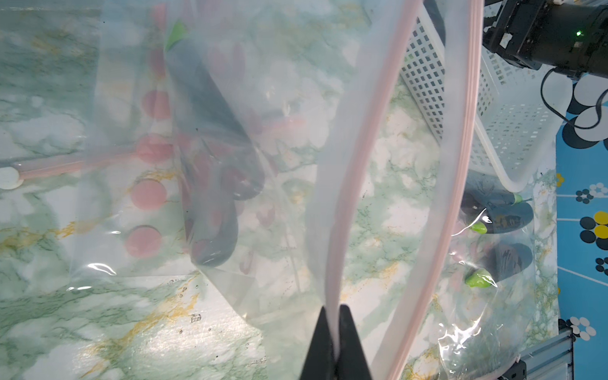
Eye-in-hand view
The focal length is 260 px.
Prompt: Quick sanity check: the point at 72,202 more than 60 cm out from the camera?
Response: no

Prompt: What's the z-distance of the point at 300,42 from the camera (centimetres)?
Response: 32

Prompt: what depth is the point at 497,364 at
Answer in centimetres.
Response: 45

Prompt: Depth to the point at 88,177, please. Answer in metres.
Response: 0.25

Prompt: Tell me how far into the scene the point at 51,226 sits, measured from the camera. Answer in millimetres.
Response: 241

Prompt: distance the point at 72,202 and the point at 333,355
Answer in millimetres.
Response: 269

